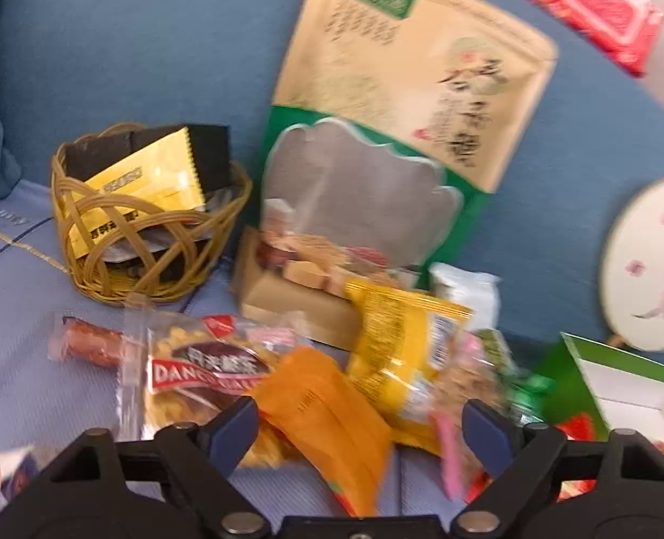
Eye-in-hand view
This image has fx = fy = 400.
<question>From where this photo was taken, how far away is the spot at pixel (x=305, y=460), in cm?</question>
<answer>Close to 19.8 cm.</answer>
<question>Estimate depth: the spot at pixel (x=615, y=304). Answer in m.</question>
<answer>Approximately 0.332 m.</answer>
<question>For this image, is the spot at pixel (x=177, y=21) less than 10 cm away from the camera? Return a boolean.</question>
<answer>false</answer>
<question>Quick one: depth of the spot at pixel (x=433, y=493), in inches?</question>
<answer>8.2 in, roughly.</answer>
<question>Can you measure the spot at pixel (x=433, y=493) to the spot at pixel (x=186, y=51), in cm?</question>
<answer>Just about 37.4 cm.</answer>
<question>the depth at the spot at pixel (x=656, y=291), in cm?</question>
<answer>It's about 31.8 cm away.</answer>
